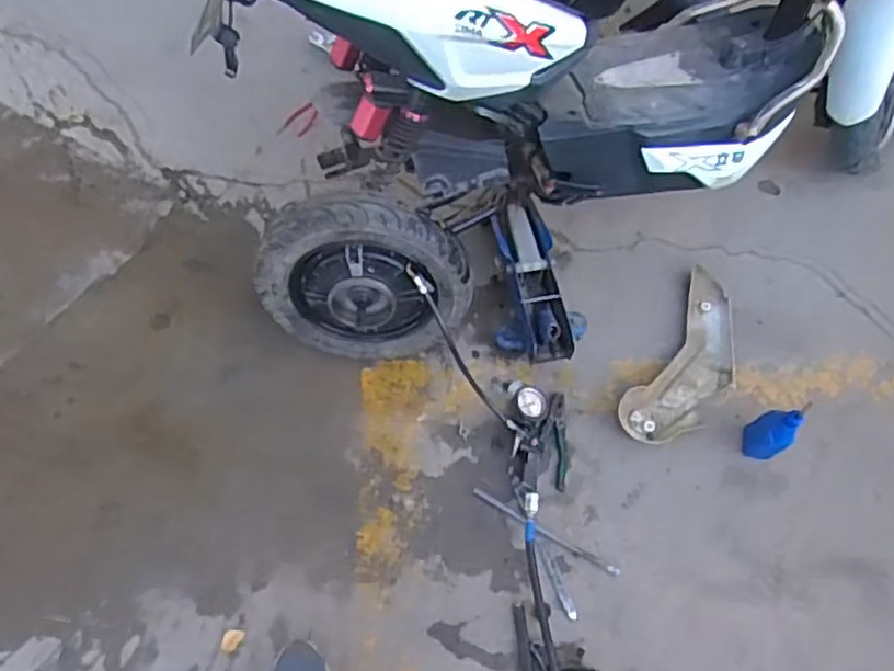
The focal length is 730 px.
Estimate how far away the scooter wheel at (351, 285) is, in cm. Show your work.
Opposite edges: (254, 282), (474, 284)
Physical size: about 40.1 cm
Size in the image = sqrt((474 - 254)^2 + (284 - 282)^2) = 220 px
Distance from the camera = focal length * physical size / size in the image = 730 * 40.1 / 220 = 133.1 cm
